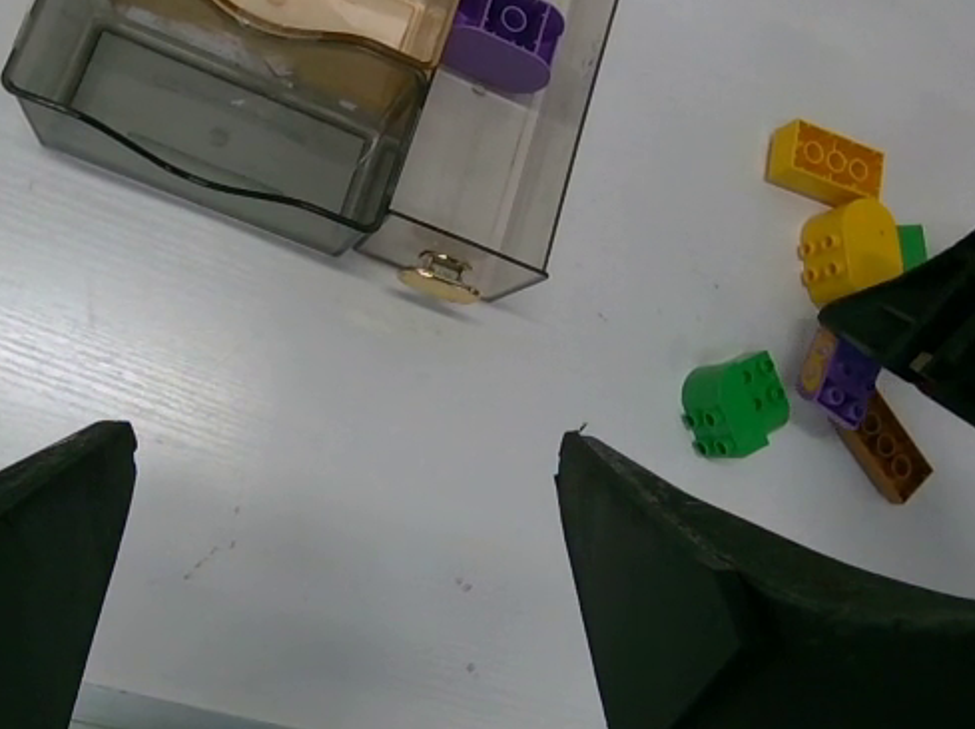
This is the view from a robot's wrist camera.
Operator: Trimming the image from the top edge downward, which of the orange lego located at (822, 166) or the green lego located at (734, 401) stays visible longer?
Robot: the green lego
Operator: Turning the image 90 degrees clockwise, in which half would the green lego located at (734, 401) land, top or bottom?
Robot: bottom
